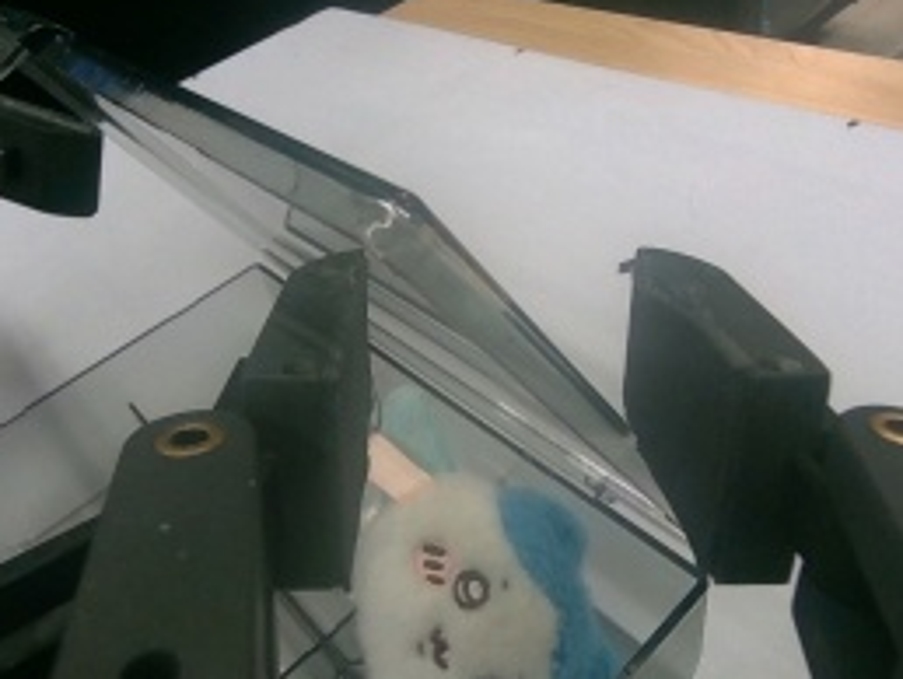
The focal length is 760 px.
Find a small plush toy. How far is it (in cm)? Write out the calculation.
Pixel: (477, 617)
Opposite edges: (355, 605), (593, 605)
Span in pixels = 593 - 355 = 238 px
Physical span ≈ 5.1 cm
Depth = focal length * physical span / span in pixels = 760 * 5.1 / 238 = 16.3 cm
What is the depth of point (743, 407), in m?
0.074
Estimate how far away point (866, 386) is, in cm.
22.9
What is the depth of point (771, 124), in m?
0.344
